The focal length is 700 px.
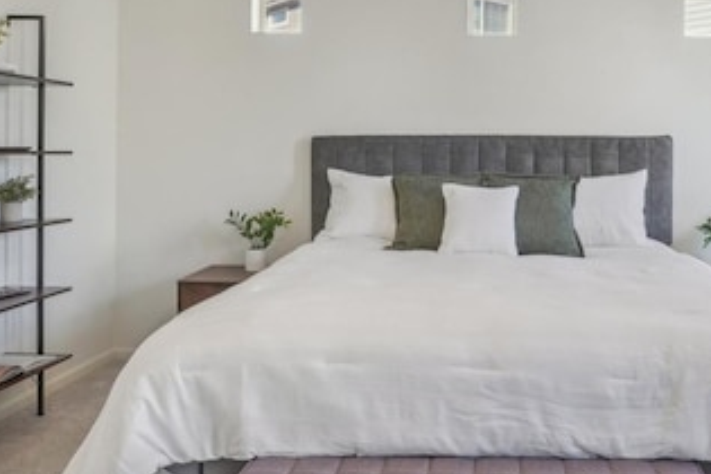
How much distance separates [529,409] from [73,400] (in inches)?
110

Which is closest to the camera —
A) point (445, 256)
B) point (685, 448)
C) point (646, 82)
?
point (685, 448)

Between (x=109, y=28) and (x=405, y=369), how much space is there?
330 cm

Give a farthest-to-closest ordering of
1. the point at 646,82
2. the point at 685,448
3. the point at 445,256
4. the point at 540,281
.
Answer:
the point at 646,82
the point at 445,256
the point at 540,281
the point at 685,448

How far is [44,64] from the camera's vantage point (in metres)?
3.65

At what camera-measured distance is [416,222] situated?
365 centimetres

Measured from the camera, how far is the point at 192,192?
4560mm

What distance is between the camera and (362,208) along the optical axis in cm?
392

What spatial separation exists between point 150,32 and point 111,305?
5.46 ft

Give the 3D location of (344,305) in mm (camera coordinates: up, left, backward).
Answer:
(-209, 20, -2342)

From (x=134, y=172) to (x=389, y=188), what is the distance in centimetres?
165

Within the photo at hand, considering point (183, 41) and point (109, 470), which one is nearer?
point (109, 470)

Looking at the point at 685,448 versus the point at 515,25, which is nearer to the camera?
the point at 685,448

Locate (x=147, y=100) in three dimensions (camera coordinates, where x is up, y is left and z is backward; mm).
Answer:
(857, 1230, -4548)

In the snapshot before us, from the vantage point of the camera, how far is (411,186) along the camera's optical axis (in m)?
3.79

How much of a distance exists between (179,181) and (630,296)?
3.03 m

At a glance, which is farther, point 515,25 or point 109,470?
point 515,25

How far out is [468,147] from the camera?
161 inches

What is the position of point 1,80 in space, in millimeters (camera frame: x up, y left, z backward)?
(722, 1537, -3426)

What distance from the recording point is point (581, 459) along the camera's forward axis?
1930 millimetres

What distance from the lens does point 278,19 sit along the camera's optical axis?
440 centimetres

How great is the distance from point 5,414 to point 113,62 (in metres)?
2.00

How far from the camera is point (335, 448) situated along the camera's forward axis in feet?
6.73
